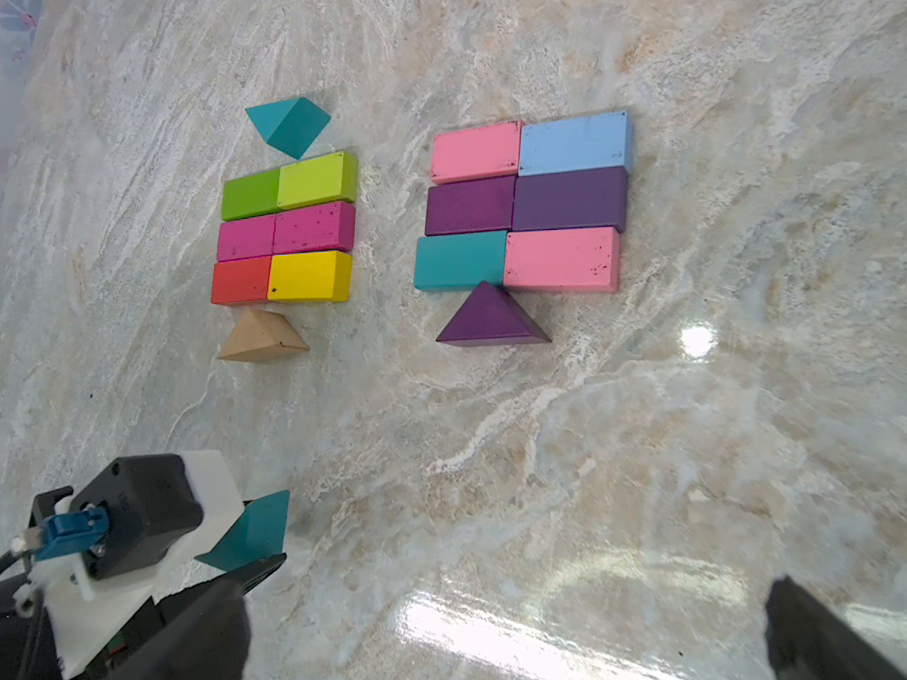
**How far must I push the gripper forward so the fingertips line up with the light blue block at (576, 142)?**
23.4 cm

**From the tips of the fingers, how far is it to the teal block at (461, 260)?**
22.9 cm

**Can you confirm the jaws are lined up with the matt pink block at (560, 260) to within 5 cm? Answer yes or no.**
Yes

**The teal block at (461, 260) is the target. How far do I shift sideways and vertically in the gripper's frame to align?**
3.4 cm to the left; 2.7 cm down

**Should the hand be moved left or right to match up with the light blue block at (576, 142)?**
Right

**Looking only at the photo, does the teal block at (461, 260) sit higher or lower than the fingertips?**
Higher

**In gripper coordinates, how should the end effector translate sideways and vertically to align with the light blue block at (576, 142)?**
3.1 cm to the right; 3.5 cm up

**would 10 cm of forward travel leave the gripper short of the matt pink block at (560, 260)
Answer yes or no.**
Yes

